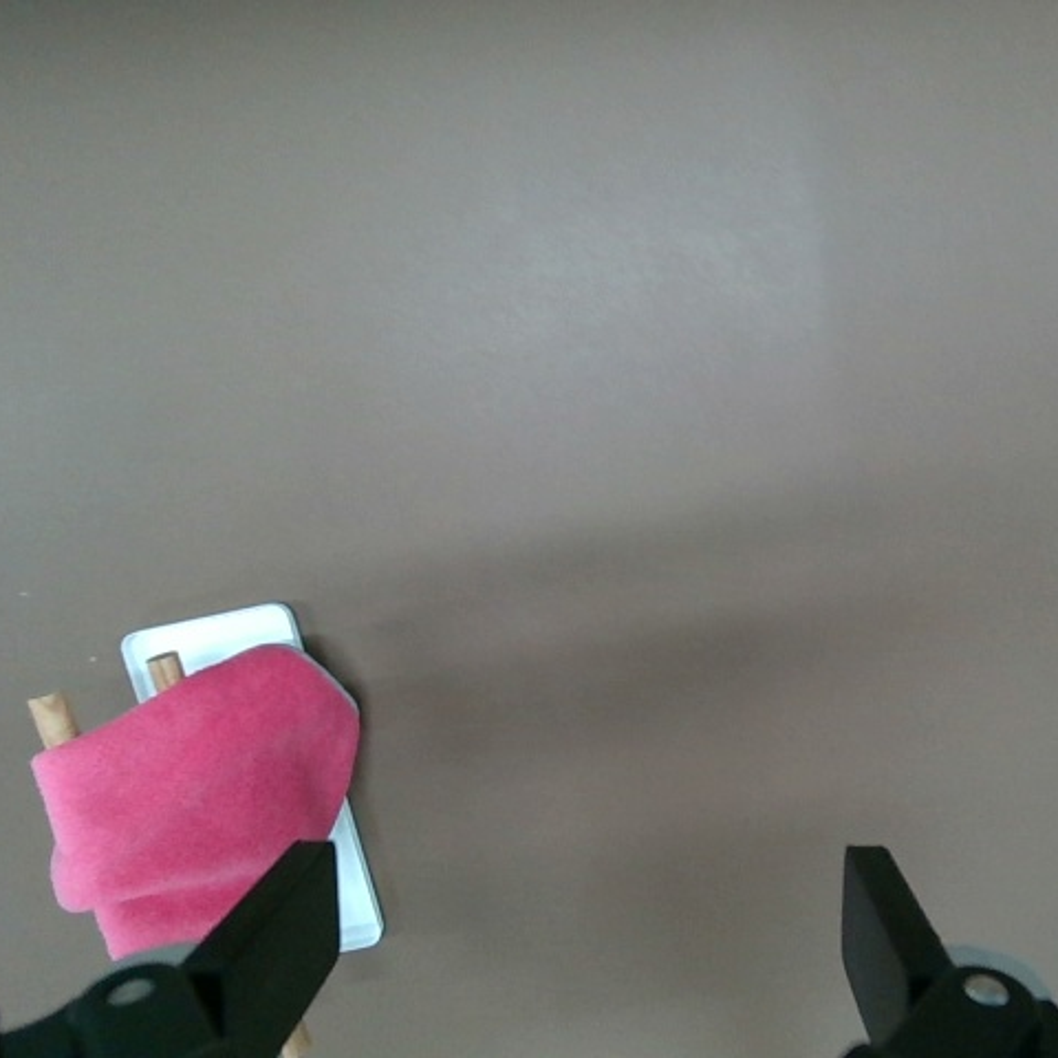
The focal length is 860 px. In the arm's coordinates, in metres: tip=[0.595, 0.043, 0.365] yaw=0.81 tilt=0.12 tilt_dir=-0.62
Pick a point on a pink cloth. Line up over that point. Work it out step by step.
Pink cloth: pixel (181, 799)
Spot straight below the gripper: (623, 520)
Gap right in the image ≈ -0.224 m
Gap up in the image ≈ -0.117 m
Image right, in the arm's axes = (cos(yaw), sin(yaw)) = (cos(0.81), sin(0.81)) = (0.689, 0.724)
Image up, in the arm's axes = (-sin(yaw), cos(yaw)) = (-0.724, 0.689)
Move = gap right · image right + gap up · image up = -0.224 · (0.689, 0.724) + (-0.117) · (-0.724, 0.689) = (-0.070, -0.243) m
Target = tip + move = (0.595, 0.043) + (-0.070, -0.243) = (0.525, -0.200) m
Length of the move = √((-0.070)² + (-0.243)²) = 0.253 m
Already lined up (within 0.02 m)? 0.253 ≥ 0.02, so no
